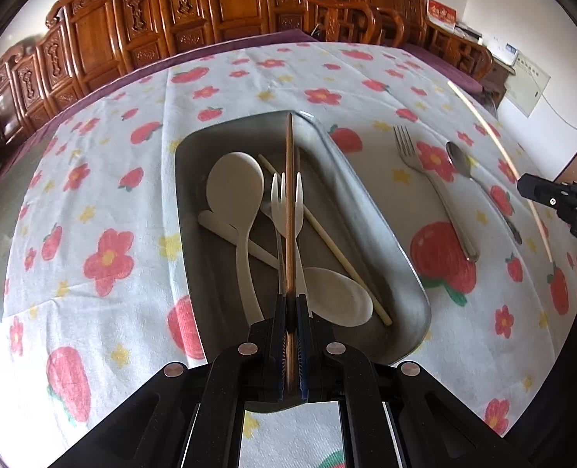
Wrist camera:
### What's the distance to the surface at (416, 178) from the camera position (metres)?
Maybe 0.231 metres.

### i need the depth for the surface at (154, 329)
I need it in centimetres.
Depth: 15.3 centimetres.

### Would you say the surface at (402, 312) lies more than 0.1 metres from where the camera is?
yes

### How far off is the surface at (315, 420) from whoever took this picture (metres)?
Around 0.125 metres.

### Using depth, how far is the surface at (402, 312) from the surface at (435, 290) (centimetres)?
I'd say 5.6 centimetres.

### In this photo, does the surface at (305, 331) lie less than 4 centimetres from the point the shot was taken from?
no

